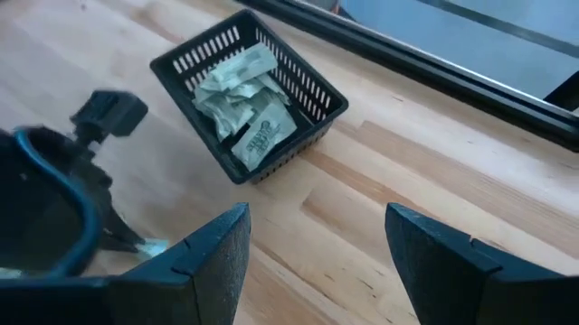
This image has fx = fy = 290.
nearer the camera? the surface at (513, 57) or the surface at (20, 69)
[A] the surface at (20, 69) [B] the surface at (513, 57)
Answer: [A]
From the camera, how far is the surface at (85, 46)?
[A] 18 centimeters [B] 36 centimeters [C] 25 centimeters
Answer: [B]
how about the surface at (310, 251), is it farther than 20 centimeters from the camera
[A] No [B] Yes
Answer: [B]
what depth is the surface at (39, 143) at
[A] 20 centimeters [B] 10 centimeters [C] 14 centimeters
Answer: [C]
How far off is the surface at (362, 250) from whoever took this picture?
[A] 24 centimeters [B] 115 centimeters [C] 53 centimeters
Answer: [A]
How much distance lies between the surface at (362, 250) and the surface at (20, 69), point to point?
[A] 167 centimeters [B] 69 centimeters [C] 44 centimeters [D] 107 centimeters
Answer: [C]
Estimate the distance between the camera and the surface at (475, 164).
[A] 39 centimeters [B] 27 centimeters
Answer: [B]
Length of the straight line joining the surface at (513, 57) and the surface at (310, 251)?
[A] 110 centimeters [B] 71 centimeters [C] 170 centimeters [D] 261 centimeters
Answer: [C]
